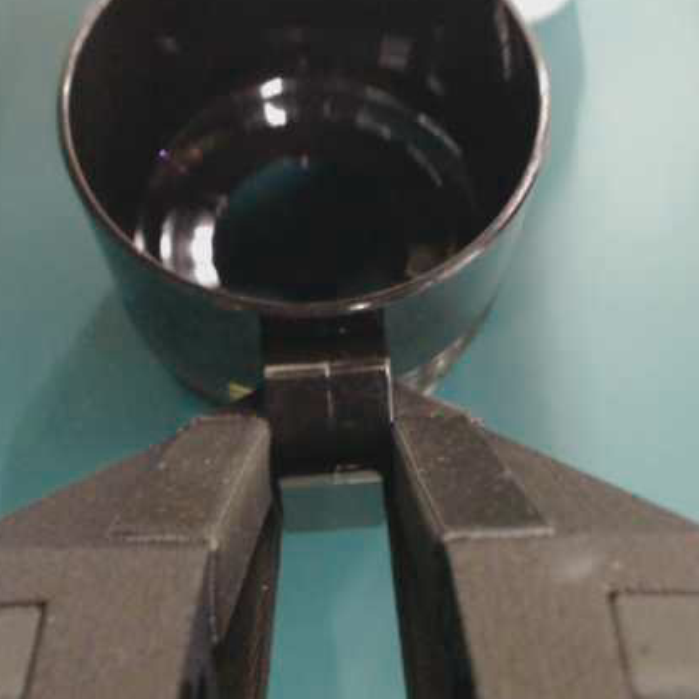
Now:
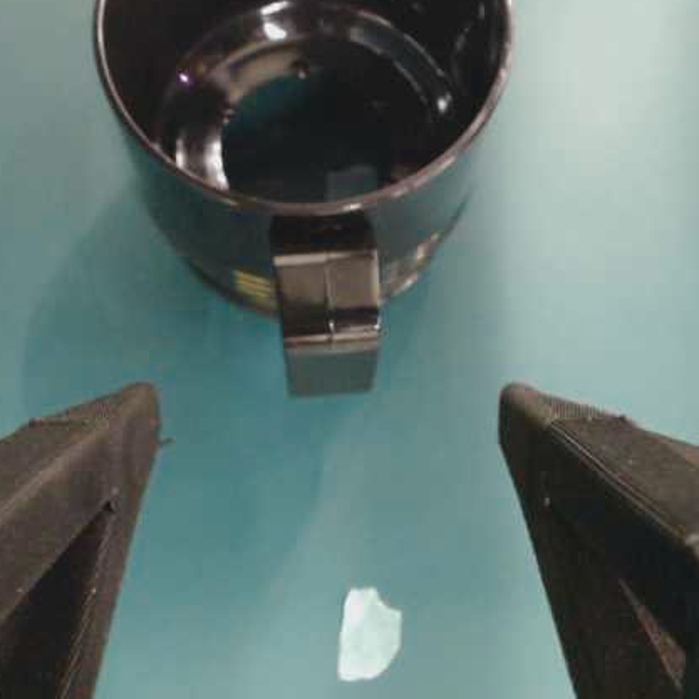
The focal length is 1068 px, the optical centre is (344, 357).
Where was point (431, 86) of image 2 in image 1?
[451, 173]
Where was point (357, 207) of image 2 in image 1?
[366, 306]
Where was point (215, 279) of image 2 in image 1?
[205, 391]
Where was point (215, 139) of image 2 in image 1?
[205, 233]
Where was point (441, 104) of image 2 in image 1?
[464, 193]
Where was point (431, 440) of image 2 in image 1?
hidden
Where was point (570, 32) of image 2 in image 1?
[602, 112]
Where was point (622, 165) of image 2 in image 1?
[666, 256]
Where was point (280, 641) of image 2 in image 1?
out of view
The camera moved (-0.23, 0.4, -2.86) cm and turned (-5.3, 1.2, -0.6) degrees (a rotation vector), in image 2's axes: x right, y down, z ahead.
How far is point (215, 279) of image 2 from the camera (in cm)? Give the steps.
In image 1: (205, 391)
Lens distortion: small
Corrected for the turn = (205, 391) rotated by (5.3, -1.2, 0.6) degrees = (182, 290)
Shift in x = 182 - 215 = -33 px
Pixels from centre = 182 - 344 = -162 px
Depth = (focal length × move right - pixels from centre × move ahead) / shift = (1068 × (-0.23) - (-162) × (-2.86)) / (-33) = (-245.64 - 463.32) / (-33) = -708.96 / (-33) = 21.5 cm
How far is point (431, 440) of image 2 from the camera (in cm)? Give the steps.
In image 1: hidden, so can't triangulate
Depth by eye ≈ 22.6 cm
